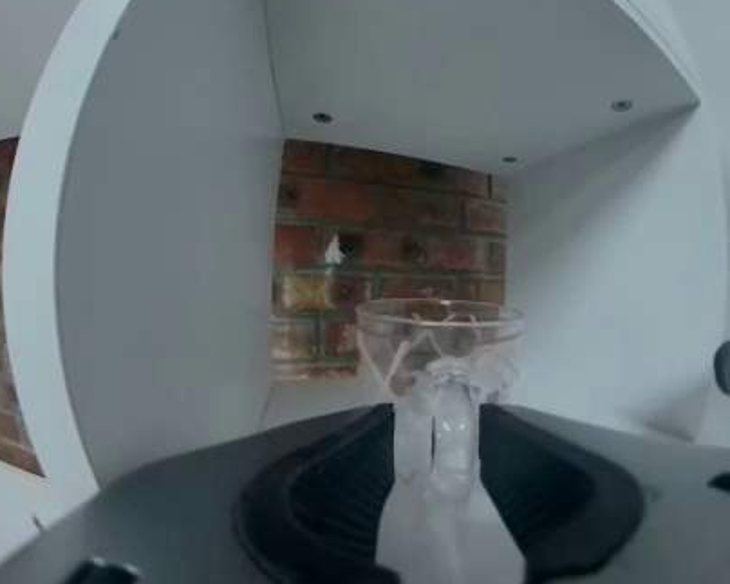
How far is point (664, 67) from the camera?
0.061 meters

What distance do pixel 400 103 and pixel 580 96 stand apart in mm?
127

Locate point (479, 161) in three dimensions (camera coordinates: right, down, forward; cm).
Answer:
(11.7, -14.0, 25.3)

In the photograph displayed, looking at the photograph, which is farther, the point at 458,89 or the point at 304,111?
the point at 304,111

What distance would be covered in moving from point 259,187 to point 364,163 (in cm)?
19.8

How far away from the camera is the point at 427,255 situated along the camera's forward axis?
1.204 feet

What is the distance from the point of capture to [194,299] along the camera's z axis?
0.093 metres

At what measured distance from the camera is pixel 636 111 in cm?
10.3

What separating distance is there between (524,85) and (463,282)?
0.289 meters

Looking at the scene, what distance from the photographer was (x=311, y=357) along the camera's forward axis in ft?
1.170

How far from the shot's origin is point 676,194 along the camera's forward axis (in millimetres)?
98

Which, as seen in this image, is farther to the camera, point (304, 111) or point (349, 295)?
point (349, 295)

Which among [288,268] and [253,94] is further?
[288,268]

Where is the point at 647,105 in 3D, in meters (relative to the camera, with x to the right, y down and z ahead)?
(0.179, -0.126, 0.093)

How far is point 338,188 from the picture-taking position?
1.110ft

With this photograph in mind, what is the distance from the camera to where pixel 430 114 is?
0.180m

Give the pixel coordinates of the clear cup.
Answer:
(438, 329)

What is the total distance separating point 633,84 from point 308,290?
1.201 feet

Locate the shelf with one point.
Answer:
[161,261]
